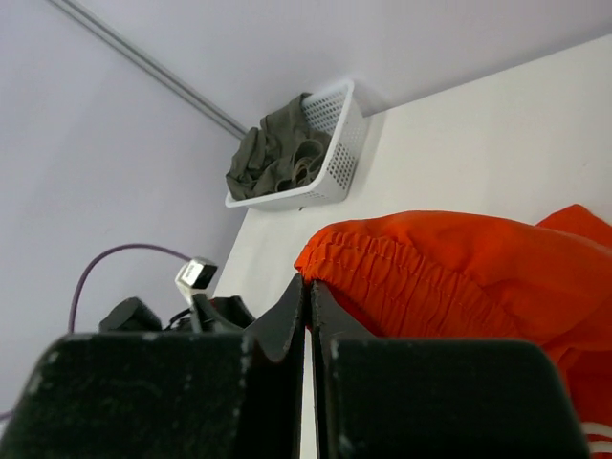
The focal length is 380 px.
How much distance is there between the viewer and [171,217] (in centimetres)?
95.1

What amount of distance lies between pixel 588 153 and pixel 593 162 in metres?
0.01

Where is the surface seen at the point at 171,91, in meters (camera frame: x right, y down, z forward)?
(-0.355, -0.361, 0.952)

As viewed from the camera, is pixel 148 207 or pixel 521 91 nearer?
pixel 521 91

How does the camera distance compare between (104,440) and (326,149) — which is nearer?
(104,440)

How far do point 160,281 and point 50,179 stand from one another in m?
0.33

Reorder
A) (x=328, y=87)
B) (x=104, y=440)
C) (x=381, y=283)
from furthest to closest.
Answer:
(x=328, y=87) → (x=381, y=283) → (x=104, y=440)

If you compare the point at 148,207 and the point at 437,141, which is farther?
the point at 148,207

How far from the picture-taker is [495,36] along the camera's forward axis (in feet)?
1.85

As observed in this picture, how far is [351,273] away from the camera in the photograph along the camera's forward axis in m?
0.16

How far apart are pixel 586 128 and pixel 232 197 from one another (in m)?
0.69

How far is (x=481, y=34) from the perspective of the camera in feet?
1.87

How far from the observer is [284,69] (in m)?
0.79

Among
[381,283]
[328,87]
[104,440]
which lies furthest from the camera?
[328,87]

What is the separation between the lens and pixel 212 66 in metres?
0.86

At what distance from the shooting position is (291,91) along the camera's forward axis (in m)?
0.85

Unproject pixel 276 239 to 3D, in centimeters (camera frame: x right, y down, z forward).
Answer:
(-7.7, 1.7, 86.5)

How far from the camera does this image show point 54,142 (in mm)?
793

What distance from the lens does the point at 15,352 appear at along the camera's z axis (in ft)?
2.44

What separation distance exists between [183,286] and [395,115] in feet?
1.71

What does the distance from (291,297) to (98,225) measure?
861mm

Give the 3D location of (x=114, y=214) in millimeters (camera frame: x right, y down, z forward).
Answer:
(-457, -40, 865)

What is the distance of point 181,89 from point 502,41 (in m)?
0.74
